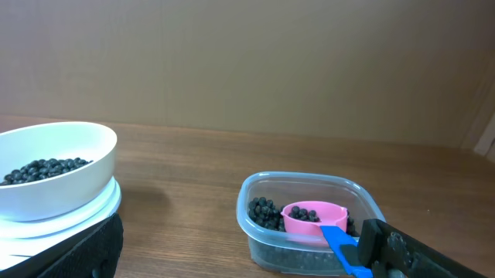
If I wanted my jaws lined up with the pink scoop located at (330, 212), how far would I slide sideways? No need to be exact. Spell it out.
Right eleven centimetres.
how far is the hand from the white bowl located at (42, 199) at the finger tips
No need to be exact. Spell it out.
Twenty-seven centimetres.
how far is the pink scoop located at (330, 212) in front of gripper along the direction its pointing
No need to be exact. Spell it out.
Eighteen centimetres.
